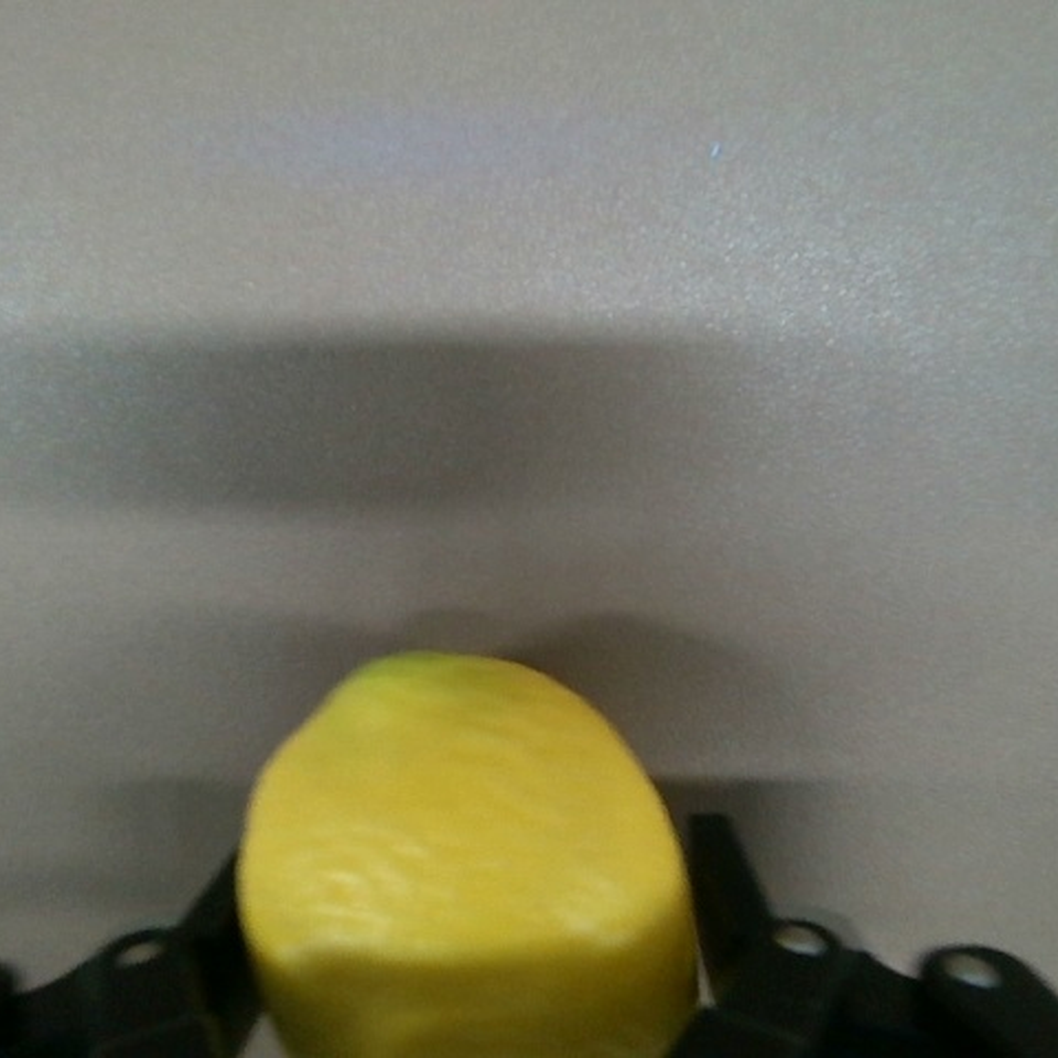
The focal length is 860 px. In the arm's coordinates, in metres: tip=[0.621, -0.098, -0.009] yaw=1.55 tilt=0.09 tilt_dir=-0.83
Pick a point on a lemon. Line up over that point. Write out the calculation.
Lemon: pixel (466, 882)
Spot straight below the gripper: (496, 843)
Gap right in the picture: about 0.003 m
Gap up in the picture: about 0.026 m (as if seen from straight overhead; perspective puts the point's pixel below the landing spot)
Picture right, in the arm's axes = (cos(yaw), sin(yaw)) = (cos(1.55), sin(1.55)) = (0.021, 1.000)
Picture up, in the arm's axes = (-sin(yaw), cos(yaw)) = (-1.000, 0.021)
Move = gap right * picture right + gap up * picture up = 0.003 * (0.021, 1.000) + 0.026 * (-1.000, 0.021) = (-0.026, 0.004) m
Target = tip + move = (0.621, -0.098) + (-0.026, 0.004) = (0.595, -0.094) m
Length of the move = sqrt((-0.026)^2 + 0.004^2) = 0.026 m
Lined up already (within 0.02 m)? 0.026 >= 0.02, so no
